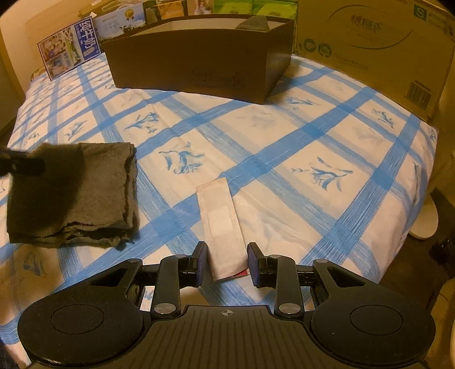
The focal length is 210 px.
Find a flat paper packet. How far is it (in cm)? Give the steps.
Position in the image: (225, 224)
Opposite edges: (203, 233), (239, 224)
Size in pixels = sqrt((239 - 203)^2 + (233 - 224)^2) = 37 px
Actual size: about 2.7 cm
Depth = focal length * actual size / size in pixels = 210 * 2.7 / 37 = 15.3 cm
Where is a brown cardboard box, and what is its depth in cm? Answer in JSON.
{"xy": [199, 65], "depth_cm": 28.6}
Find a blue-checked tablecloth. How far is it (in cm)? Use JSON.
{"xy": [256, 148], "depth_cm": 24.4}
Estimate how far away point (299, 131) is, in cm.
26.1
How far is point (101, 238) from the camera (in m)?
0.17
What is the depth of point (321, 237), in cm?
17.3
